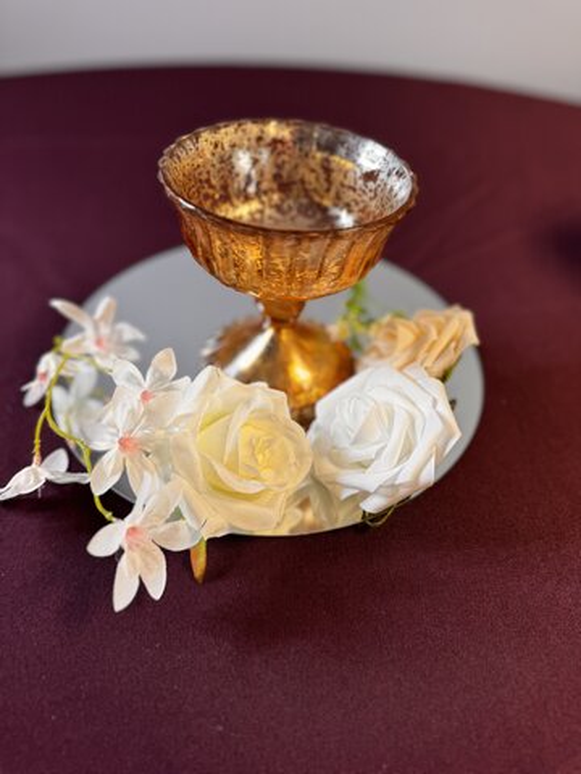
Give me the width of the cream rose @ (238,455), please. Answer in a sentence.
The cream rose @ (238,455) is approximately 6.5 cm in width.
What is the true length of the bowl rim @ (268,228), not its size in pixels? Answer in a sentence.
The object referred to as the bowl rim @ (268,228) is roughly 11.7 cm long.
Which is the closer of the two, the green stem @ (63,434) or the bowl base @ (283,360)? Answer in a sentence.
For the green stem @ (63,434) versus the bowl base @ (283,360), closer to the camera is the green stem.
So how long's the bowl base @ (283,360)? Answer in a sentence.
The overall length of the bowl base @ (283,360) works out to 7.6 cm.
